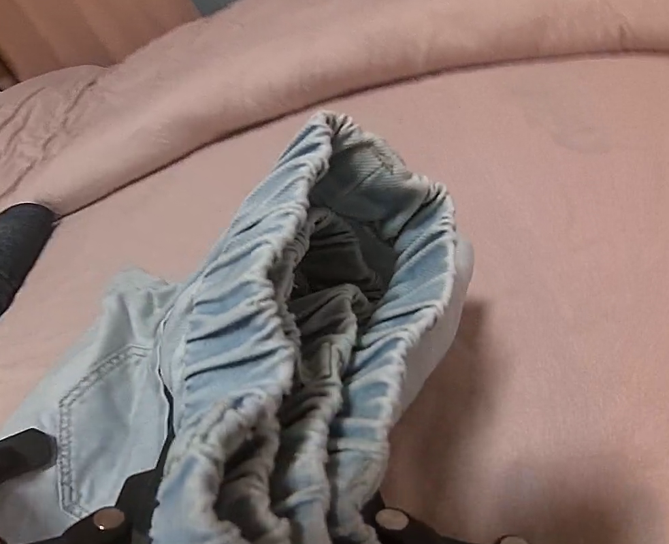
Question: Find the depth of point 345,540. Round it.
Answer: around 7 centimetres

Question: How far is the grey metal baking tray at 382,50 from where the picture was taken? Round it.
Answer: no grey metal baking tray visible

